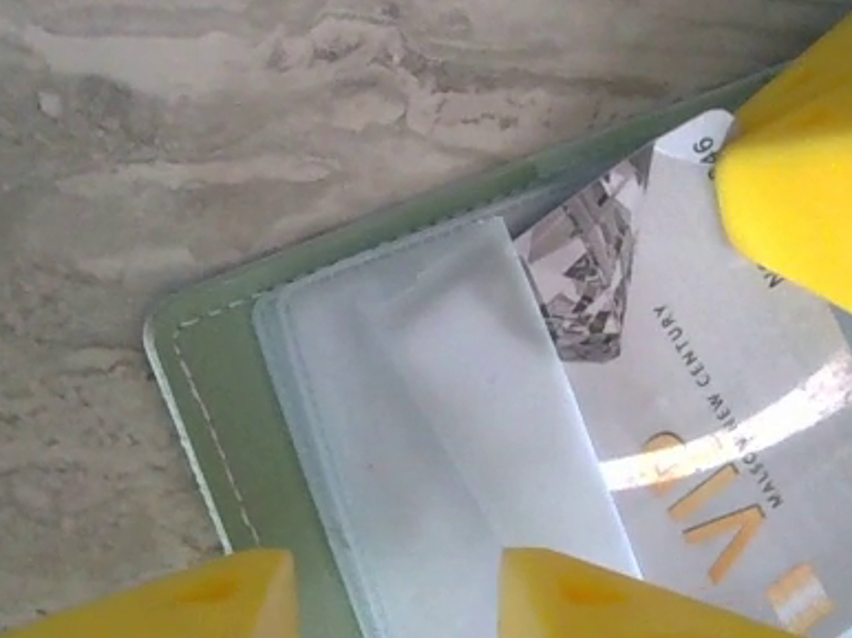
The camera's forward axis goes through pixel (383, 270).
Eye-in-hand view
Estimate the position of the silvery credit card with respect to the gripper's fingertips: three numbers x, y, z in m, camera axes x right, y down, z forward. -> (0.063, 0.003, 0.050)
